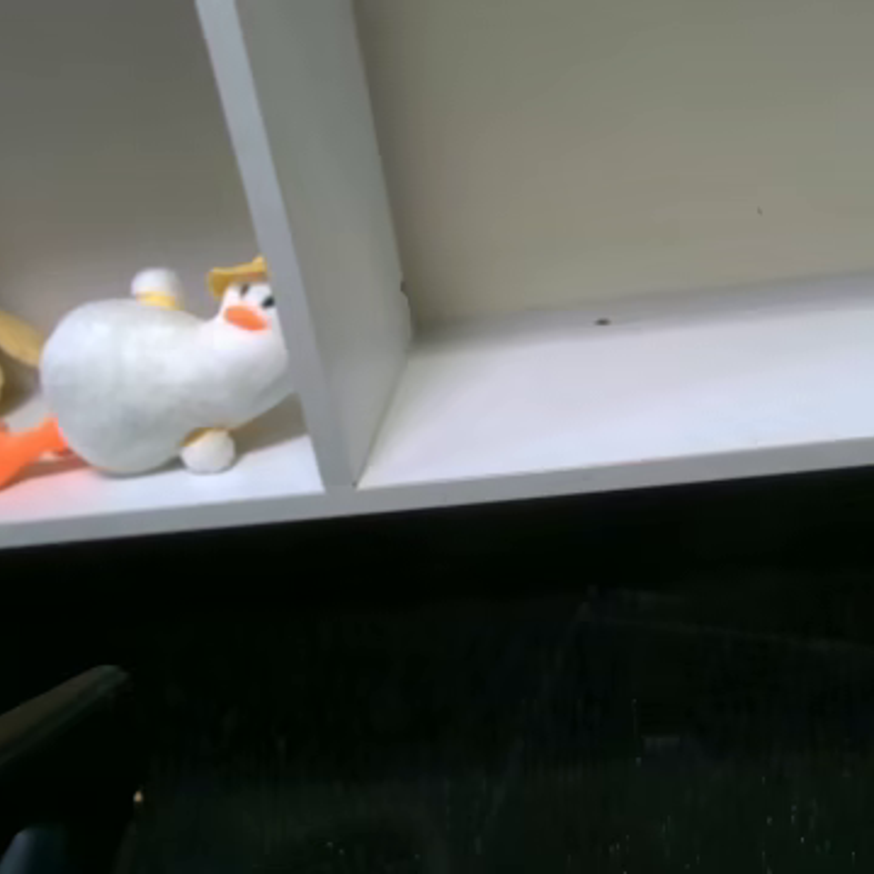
[request] Suppose the picture is rotated 270 degrees clockwise. Is the white duck plush then in the bottom or top half?
a) bottom
b) top
[reply] a)
[request] Would a small leftward shift of the gripper, as seen by the wrist camera, take it toward or away from the white duck plush?
a) toward
b) away from
[reply] a)
